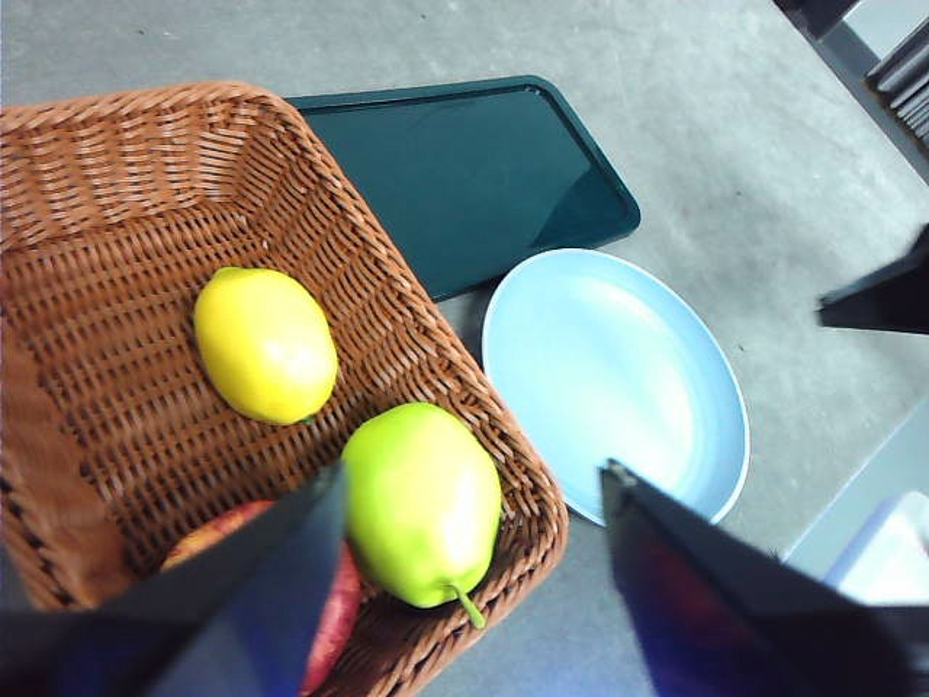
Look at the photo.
- To grab the basket @ x=103, y=160, do I steer left or right?
- Left.
- I need to know whether the lemon @ x=264, y=346 is less than 0.11 meters from the hand's fingertips.
- Nope.
- How far forward must the end effector still travel before its fingertips come level with the basket @ x=103, y=160? A rough figure will do.
- 0.23 meters.
